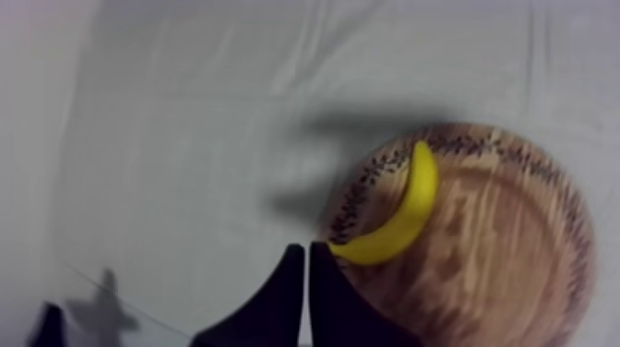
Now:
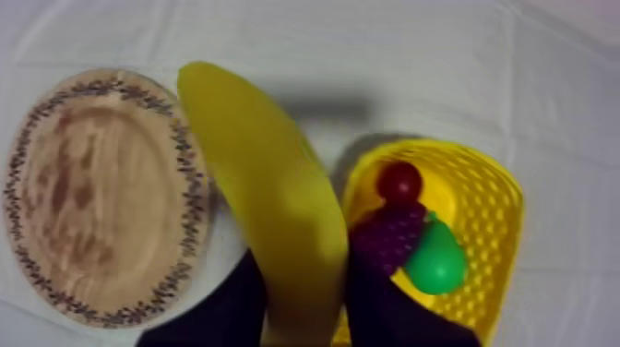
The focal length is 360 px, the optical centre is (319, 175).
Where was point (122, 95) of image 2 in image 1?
[500, 157]
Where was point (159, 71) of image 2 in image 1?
[533, 132]
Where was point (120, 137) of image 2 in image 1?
[499, 202]
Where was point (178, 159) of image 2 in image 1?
[566, 229]
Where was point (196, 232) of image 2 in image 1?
[577, 298]
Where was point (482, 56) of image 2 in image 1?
out of view
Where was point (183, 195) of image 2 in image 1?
[569, 265]
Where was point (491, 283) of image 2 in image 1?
out of view
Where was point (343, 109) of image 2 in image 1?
out of view
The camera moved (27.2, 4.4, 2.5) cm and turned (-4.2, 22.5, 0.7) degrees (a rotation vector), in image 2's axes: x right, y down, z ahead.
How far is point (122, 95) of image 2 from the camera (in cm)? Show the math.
In image 1: (500, 157)
Lens distortion: too large to triangulate
Estimated depth ≈ 36.0 cm
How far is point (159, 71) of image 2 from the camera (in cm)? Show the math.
In image 1: (533, 132)
Lens distortion: too large to triangulate
Estimated depth ≈ 37.4 cm
